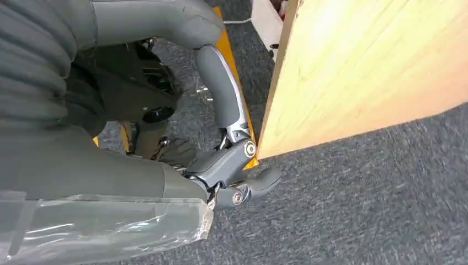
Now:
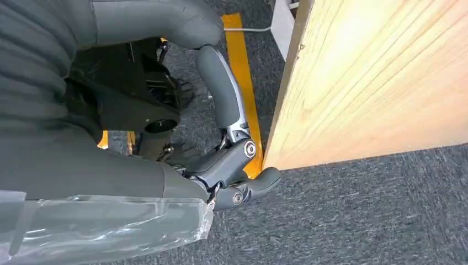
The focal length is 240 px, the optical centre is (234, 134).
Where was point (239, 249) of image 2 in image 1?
[242, 236]
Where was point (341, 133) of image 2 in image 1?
[332, 105]
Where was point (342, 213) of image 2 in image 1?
[337, 190]
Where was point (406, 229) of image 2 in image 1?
[397, 198]
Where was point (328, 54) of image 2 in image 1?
[323, 10]
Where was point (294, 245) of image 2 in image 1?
[295, 226]
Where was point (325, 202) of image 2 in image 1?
[320, 181]
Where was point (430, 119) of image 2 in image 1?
[411, 85]
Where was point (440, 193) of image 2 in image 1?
[424, 161]
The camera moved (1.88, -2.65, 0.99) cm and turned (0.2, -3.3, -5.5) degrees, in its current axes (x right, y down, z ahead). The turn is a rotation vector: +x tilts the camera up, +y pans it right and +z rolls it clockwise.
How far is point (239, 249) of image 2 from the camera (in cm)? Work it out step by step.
Same point in image 1: (242, 236)
Lens distortion: small
With the camera's turn undone = (242, 236) rotated by (-0.2, 3.3, 5.5) degrees = (246, 238)
Parallax in y = 238 - 249 = -11 px
Pixels from centre = 238 - 134 = 104 px
Depth = (focal length × move down - pixels from centre × move ahead) / parallax = (240 × (-2.65) - 104 × 0.99) / (-11) = (-636 - 102.96) / (-11) = -738.96 / (-11) = 67.2 cm
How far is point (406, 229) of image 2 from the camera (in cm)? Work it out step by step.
Same point in image 1: (397, 198)
Lens distortion: small
With the camera's turn undone = (397, 198) rotated by (-0.2, 3.3, 5.5) degrees = (411, 218)
Parallax in y = 218 - 229 = -11 px
Pixels from centre = 218 - 134 = 84 px
Depth = (focal length × move down - pixels from centre × move ahead) / parallax = (240 × (-2.65) - 84 × 0.99) / (-11) = (-636 - 83.16) / (-11) = -719.16 / (-11) = 65.4 cm
